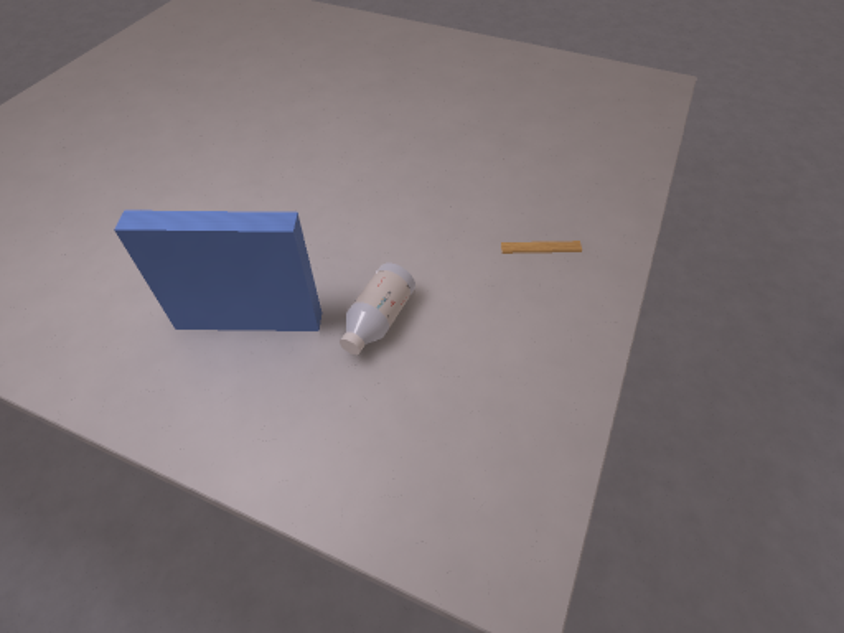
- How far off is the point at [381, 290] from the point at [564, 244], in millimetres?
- 312 mm.
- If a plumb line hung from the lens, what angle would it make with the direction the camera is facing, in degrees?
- 38°.
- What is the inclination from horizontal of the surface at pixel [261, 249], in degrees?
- 90°.
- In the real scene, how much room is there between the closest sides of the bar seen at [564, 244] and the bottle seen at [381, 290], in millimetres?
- 161 mm.
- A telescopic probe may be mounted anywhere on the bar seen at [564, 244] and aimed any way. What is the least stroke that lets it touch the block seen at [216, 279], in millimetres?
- 290 mm.
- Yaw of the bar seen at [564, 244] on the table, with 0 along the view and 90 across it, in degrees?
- 89°.
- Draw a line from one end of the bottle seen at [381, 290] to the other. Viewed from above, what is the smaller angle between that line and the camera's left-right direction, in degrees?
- 64°.
